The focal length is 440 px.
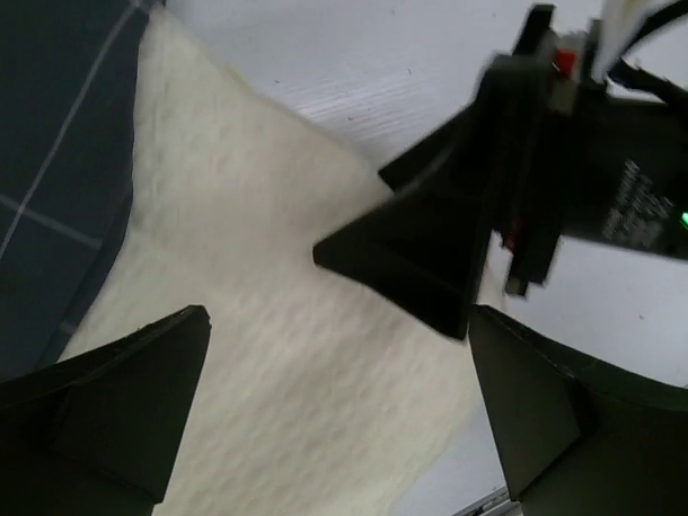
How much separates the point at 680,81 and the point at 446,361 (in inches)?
13.68

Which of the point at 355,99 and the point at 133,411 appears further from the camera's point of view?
the point at 355,99

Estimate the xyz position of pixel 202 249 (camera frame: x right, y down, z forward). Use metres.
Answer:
(-0.077, -0.005, 0.242)

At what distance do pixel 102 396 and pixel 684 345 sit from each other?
48.7 centimetres

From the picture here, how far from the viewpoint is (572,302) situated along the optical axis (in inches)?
14.64

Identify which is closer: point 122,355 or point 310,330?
point 122,355

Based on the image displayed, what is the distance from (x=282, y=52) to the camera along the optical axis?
1.013 feet

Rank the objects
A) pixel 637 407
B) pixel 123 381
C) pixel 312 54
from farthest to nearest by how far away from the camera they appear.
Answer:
pixel 312 54 > pixel 123 381 > pixel 637 407

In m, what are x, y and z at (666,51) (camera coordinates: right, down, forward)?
(0.284, -0.182, 0.380)

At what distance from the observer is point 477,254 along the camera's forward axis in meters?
0.155

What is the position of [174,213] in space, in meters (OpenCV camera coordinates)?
(-0.090, -0.024, 0.237)

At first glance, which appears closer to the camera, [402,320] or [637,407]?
[637,407]

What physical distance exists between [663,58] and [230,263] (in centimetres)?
41.0

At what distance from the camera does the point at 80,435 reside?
83 mm

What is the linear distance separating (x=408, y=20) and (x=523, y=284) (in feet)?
0.809

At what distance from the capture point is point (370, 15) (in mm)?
322

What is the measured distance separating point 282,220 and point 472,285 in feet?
0.396

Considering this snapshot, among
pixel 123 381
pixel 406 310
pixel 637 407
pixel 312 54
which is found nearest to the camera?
pixel 637 407

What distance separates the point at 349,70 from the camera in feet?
1.049

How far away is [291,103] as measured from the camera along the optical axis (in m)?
0.311

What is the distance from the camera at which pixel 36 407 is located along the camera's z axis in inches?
2.83

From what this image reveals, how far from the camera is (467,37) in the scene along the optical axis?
0.339m

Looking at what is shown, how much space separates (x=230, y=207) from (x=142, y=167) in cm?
5.0
